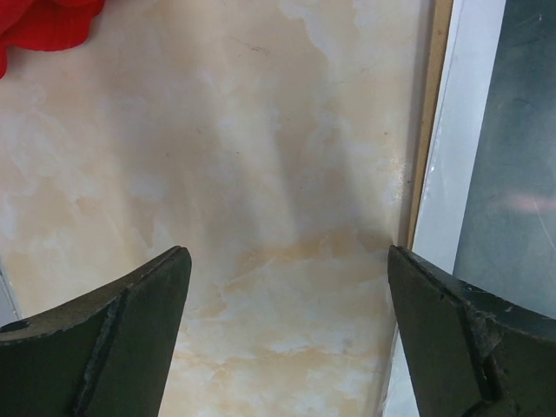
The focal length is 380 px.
- The point at (71, 103) — depth? In centimeters, please.
- About 16cm.
- Depth estimate for the point at (294, 212), please. In centimeters, please.
- About 15cm.
- I'd like the distance from the camera to the point at (301, 155). In centimeters, please.
- About 15cm.
- From this vantage point, how far off is the point at (175, 95)? In centimeters, please.
- About 15cm.
- How far does the camera sit from the point at (352, 222)? In centimeters, please.
- About 15cm.
